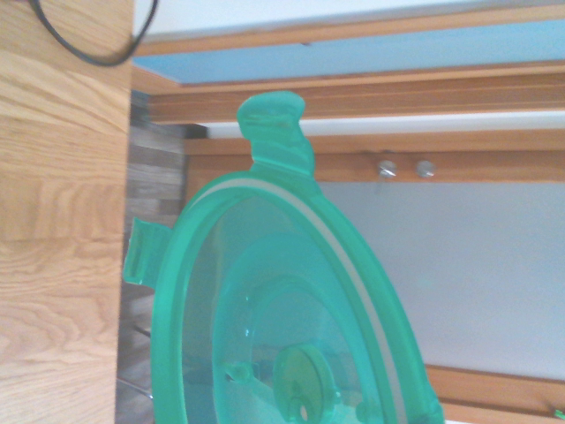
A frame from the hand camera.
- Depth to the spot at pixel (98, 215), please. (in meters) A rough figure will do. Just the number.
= 0.6
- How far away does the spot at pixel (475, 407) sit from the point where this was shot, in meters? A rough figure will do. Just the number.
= 2.1
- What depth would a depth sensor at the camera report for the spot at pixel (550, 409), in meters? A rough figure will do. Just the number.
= 2.0
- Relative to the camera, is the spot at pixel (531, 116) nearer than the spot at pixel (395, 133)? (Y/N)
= Y
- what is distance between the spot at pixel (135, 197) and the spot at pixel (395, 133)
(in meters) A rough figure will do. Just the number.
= 1.1
